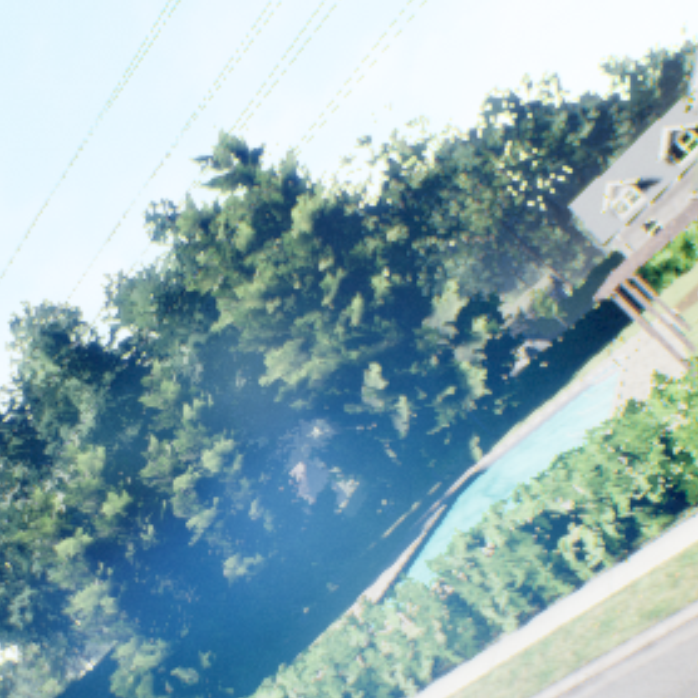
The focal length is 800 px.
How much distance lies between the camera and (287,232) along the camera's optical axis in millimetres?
50512

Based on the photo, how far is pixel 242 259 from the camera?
50448 millimetres

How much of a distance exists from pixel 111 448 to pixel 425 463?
18.5 meters

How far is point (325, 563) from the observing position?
4451cm

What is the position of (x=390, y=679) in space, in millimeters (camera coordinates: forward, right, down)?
(14850, 760, 6235)

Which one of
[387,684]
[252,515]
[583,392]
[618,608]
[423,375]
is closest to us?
[618,608]

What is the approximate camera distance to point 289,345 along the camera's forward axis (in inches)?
1952

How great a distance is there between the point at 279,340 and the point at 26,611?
2462cm

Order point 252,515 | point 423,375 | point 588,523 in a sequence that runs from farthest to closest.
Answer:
point 423,375
point 252,515
point 588,523

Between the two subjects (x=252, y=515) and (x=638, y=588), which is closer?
(x=638, y=588)

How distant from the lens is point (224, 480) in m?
44.0

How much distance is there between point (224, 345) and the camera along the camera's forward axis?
70.3 m

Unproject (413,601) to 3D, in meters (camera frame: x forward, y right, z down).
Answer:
(14.51, 1.10, 4.58)

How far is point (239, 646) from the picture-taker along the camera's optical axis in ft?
110

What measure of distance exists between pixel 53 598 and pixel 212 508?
19406mm

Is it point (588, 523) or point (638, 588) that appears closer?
point (638, 588)

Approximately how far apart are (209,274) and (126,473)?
683 inches

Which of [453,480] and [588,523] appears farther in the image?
[453,480]

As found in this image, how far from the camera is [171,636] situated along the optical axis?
3197 centimetres

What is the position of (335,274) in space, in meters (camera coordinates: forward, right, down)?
(49.28, -1.20, -4.08)

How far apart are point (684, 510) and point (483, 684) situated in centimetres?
422

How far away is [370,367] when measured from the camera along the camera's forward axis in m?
46.7

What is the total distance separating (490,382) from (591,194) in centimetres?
3211
